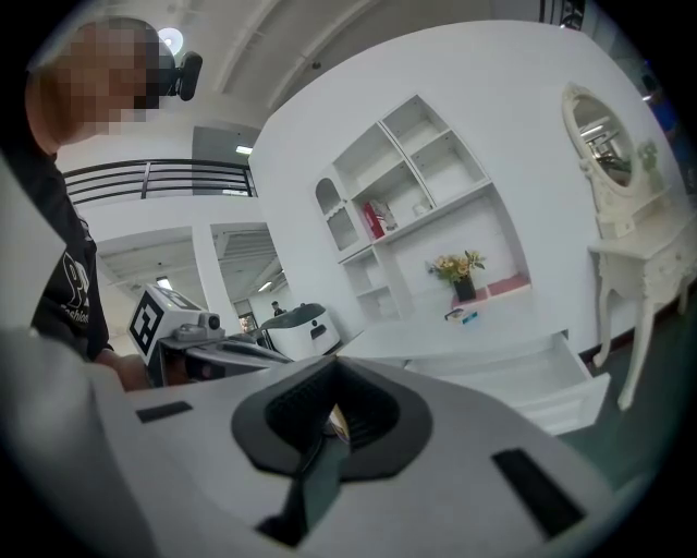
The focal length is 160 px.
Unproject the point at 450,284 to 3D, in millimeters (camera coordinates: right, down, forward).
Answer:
(702, 45, 937)

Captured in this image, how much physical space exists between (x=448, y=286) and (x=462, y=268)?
355 mm

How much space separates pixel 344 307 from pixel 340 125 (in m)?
1.659

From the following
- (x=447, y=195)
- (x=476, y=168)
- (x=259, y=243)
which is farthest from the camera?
(x=259, y=243)

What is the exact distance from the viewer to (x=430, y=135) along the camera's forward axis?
78.5cm

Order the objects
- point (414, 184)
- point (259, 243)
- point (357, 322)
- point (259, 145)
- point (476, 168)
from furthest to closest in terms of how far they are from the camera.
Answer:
point (259, 243) → point (259, 145) → point (357, 322) → point (414, 184) → point (476, 168)

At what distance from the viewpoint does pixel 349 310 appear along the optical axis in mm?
1527

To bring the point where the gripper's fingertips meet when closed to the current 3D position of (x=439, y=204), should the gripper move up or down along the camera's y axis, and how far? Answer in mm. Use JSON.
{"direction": "up", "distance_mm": 413}

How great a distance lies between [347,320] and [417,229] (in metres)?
1.026

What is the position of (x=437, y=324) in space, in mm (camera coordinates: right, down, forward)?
(467, 224, 712)

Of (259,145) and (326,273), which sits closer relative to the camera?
(326,273)

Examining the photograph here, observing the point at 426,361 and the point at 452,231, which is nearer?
the point at 426,361

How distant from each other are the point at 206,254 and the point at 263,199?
113.3cm

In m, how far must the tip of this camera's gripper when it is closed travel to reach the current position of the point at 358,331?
1.480

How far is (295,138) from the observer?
4.806ft

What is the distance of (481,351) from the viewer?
0.387 meters

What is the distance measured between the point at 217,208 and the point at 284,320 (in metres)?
1.735

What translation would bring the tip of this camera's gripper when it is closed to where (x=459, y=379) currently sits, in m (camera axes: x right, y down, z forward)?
(0.434, 0.315, 0.354)

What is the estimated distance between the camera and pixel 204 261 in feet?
4.809

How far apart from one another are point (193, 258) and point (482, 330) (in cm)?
346.1

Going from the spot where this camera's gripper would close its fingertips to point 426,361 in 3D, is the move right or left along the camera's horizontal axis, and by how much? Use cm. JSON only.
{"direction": "right", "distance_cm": 35.3}

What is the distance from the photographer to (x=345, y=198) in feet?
3.281

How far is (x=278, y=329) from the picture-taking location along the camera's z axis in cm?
119.5

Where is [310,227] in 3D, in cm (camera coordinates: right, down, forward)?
(-30.2, -51.6, 160.9)

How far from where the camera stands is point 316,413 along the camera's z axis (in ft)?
0.275

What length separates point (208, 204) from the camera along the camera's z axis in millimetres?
1631
